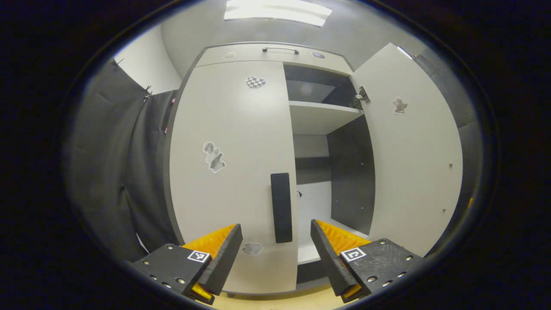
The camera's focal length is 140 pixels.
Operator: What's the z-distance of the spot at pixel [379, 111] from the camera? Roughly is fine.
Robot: Approx. 10 in
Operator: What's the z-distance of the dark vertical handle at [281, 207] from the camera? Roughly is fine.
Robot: Approx. 8 in
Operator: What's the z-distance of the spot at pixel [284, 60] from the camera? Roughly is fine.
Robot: Approx. 12 in
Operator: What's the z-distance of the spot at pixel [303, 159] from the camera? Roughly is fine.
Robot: Approx. 22 in
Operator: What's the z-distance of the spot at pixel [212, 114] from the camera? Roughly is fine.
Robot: Approx. 10 in
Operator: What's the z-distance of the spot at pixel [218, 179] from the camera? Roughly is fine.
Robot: Approx. 9 in
